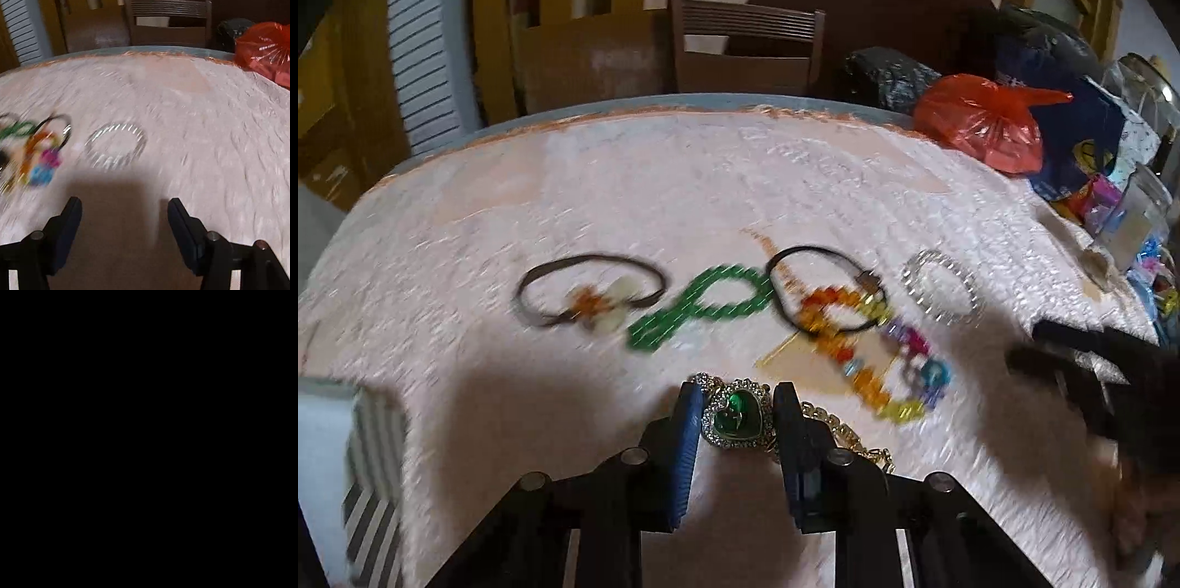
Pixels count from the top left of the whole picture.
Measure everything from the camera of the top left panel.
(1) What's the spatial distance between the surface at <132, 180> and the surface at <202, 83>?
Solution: 0.201 m.
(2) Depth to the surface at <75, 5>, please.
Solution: 0.653 m.
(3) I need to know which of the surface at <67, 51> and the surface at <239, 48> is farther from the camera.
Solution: The surface at <67, 51>.
